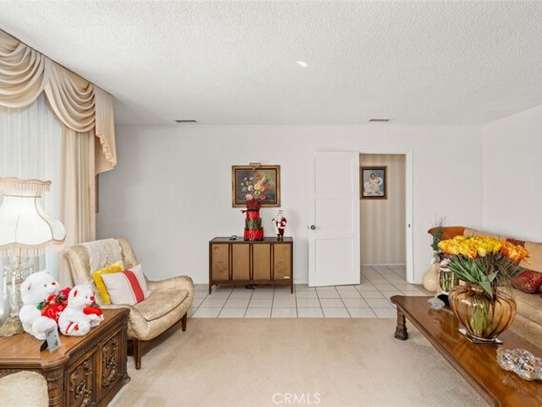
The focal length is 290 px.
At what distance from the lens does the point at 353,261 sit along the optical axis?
4.56 meters

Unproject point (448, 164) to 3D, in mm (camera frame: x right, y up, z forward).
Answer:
(2932, 637, 4587)

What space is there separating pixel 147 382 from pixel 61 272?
4.43ft

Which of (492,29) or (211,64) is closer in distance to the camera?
(492,29)

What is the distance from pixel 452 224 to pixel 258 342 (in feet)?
12.3

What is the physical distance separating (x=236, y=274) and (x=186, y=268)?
985mm

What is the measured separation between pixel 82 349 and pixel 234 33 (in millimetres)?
2250

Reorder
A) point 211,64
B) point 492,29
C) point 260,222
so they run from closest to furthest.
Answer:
point 492,29 → point 211,64 → point 260,222

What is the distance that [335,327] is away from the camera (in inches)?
120

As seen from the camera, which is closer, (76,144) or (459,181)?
(76,144)

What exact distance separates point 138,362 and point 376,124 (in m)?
4.38

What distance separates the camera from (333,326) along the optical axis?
308 centimetres

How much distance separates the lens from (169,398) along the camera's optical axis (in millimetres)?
2037

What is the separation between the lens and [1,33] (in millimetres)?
2107

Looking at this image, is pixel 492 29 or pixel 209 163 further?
pixel 209 163

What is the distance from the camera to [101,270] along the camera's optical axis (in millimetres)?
2704

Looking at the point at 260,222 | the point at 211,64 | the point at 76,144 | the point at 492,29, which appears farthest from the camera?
the point at 260,222

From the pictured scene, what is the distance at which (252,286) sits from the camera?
14.7 ft

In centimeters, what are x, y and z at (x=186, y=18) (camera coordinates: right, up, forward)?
(-54, 119, 187)

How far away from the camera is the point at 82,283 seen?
2561mm

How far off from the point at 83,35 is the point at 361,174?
497 centimetres

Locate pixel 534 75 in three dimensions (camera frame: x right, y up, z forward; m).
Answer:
(2.53, 1.22, 2.64)

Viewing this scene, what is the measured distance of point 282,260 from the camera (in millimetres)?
4184
